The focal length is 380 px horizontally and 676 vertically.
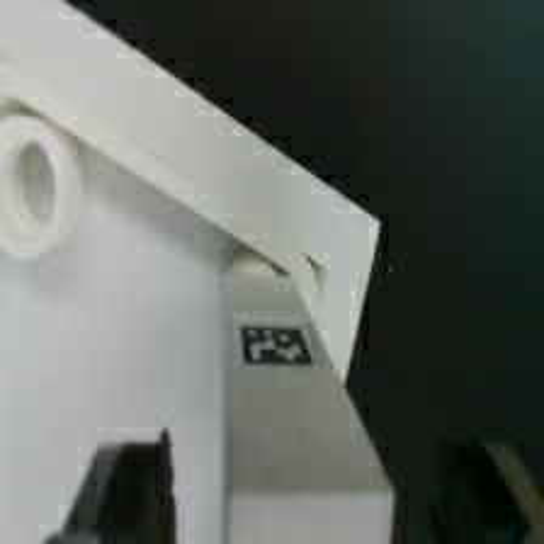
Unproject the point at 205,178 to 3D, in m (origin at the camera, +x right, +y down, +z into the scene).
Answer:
(-0.031, -0.022, 0.169)

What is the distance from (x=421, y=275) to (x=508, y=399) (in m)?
0.074

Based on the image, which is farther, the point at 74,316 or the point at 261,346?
the point at 74,316

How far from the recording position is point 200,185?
16.9 cm

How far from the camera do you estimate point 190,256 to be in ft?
0.644

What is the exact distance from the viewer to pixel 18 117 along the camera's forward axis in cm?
15.5

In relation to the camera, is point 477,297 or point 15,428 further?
point 477,297

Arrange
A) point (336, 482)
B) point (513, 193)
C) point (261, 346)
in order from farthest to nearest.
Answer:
point (513, 193) → point (261, 346) → point (336, 482)

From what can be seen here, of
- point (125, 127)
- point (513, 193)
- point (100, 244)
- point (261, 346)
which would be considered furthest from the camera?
point (513, 193)

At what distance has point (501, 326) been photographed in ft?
0.743

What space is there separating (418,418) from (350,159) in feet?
0.313

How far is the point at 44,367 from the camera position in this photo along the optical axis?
7.52 inches

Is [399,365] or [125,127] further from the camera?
[399,365]

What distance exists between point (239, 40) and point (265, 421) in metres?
0.134

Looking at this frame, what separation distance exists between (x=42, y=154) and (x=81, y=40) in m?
0.044

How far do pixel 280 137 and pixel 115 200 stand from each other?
3.29 inches

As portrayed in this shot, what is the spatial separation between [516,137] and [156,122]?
19.3 centimetres

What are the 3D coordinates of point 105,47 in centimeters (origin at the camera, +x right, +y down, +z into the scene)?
(-7.0, -5.1, 15.7)

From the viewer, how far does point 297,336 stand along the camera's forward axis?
12.6 cm

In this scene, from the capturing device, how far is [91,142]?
161 millimetres

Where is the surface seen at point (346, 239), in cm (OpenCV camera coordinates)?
(3.3, -0.8, 18.0)

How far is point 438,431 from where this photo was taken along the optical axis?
0.746 ft

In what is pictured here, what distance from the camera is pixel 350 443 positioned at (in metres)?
0.083
